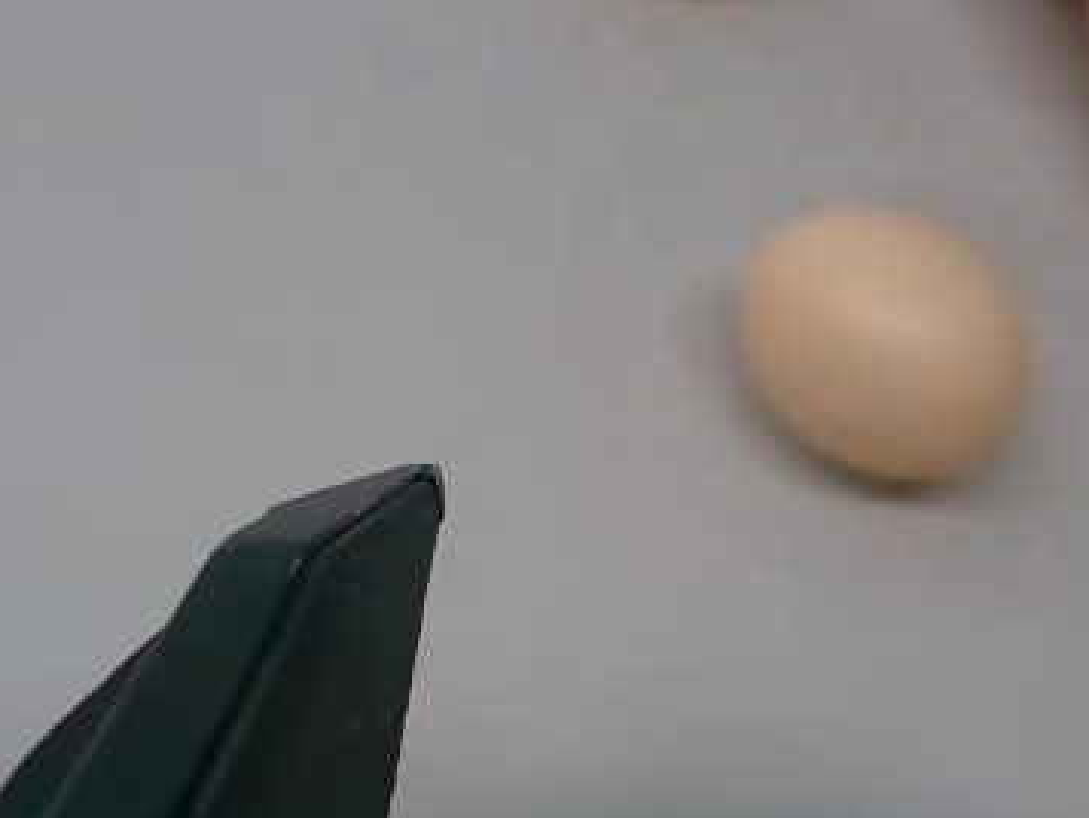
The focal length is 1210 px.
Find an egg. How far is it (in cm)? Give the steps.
Pixel: (886, 343)
Edges: (742, 346), (1029, 346)
Size in pixels = 1029 − 742 = 287 px
Physical size ≈ 4.3 cm
Depth = focal length × physical size ÷ size in pixels = 1210 × 4.3 ÷ 287 = 18.1 cm
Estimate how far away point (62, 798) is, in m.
0.060
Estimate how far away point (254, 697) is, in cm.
6.5
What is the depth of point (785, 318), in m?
0.171
